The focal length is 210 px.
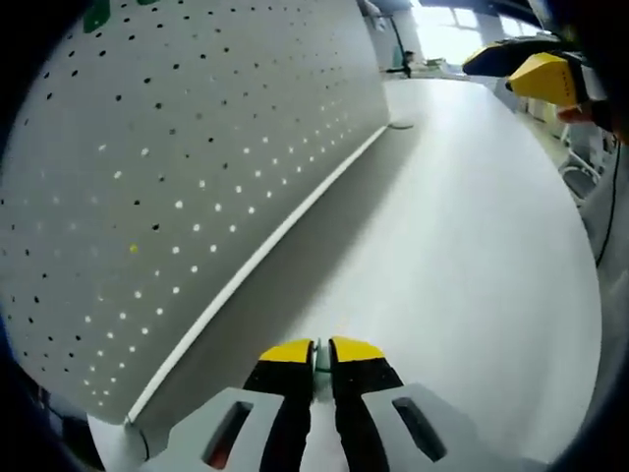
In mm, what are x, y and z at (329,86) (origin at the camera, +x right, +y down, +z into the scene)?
(16, -209, 227)

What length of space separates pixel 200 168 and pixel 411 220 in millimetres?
196

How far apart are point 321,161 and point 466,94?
898mm

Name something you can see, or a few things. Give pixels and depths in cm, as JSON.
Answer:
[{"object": "white pegboard", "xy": [197, 166], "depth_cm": 13.8}, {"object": "white table", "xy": [462, 256], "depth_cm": 14.5}]

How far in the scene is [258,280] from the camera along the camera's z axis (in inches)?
7.69

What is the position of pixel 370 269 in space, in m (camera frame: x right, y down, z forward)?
(0.043, 0.024, 0.168)

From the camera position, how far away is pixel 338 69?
0.230 metres

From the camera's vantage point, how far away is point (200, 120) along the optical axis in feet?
0.414

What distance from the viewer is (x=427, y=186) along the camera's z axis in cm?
22.0

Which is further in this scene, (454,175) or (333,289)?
(454,175)

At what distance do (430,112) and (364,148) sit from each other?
30.6 centimetres

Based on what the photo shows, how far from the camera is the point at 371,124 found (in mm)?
338

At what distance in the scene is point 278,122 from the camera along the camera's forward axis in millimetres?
187

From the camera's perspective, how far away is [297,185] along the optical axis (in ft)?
0.768

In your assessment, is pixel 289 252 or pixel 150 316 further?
pixel 289 252

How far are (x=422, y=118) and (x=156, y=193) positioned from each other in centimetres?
53.4

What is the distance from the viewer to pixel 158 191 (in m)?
0.118

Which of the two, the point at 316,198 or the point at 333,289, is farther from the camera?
the point at 316,198
